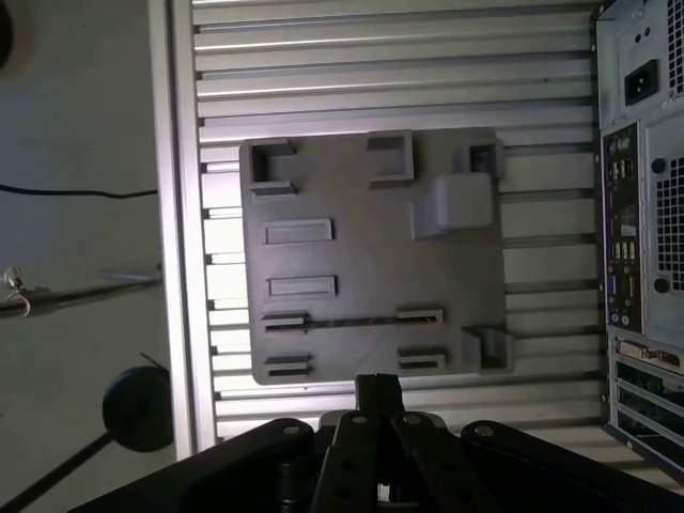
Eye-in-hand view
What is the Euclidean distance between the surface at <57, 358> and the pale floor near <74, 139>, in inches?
24.3 inches
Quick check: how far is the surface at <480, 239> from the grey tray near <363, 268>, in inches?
4.0 inches
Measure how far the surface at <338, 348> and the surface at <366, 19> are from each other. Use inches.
11.0 inches
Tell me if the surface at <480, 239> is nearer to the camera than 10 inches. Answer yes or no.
No
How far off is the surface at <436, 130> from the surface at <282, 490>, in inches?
12.4 inches
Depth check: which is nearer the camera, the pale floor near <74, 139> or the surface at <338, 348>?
The surface at <338, 348>
